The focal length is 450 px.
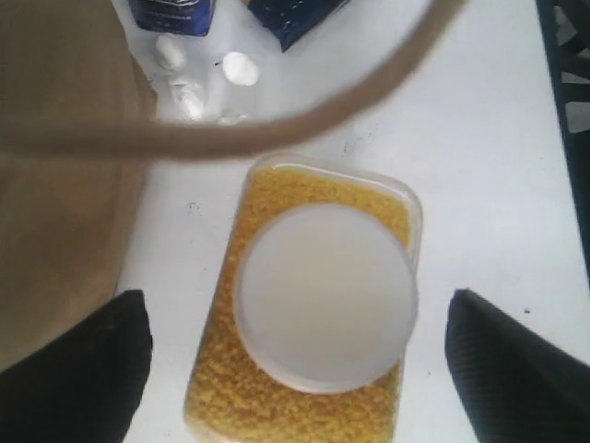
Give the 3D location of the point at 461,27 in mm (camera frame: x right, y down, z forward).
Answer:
(111, -115, 304)

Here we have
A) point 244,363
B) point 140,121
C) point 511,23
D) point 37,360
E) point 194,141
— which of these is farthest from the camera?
point 511,23

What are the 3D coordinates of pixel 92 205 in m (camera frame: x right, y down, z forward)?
(-0.083, 0.002, 0.189)

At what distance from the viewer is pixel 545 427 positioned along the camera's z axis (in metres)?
0.08

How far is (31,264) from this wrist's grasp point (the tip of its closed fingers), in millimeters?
93

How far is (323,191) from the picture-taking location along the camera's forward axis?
12.9 cm

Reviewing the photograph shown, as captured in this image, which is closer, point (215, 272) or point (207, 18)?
point (215, 272)

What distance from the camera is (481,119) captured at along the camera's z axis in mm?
285

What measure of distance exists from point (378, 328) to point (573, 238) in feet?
0.73

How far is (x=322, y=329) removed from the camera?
94mm

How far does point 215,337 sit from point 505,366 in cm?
6.7

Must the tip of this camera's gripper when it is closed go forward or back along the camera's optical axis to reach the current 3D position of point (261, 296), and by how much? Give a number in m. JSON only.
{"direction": "back", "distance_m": 0.024}

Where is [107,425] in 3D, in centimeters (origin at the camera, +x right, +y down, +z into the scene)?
(-3.9, 4.6, 9.5)

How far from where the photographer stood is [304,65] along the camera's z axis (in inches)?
11.41

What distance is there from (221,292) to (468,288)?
7.17 inches

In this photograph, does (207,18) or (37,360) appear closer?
(37,360)

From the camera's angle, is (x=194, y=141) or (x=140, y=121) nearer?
(x=140, y=121)

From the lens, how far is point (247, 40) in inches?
11.50

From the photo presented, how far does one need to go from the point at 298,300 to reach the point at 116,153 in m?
0.14

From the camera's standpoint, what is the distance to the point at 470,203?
268 mm

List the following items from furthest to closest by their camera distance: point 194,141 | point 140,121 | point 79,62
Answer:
point 194,141 → point 140,121 → point 79,62

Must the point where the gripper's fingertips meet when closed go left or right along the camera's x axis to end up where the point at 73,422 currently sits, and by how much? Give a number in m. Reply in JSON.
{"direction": "left", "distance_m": 0.041}

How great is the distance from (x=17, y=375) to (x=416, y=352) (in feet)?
0.67

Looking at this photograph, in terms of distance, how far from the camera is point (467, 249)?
26.0cm

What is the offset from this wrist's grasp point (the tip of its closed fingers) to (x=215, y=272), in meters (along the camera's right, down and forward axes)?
(-0.045, 0.008, 0.130)

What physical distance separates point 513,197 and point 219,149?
6.93 inches

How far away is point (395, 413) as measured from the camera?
0.12 meters
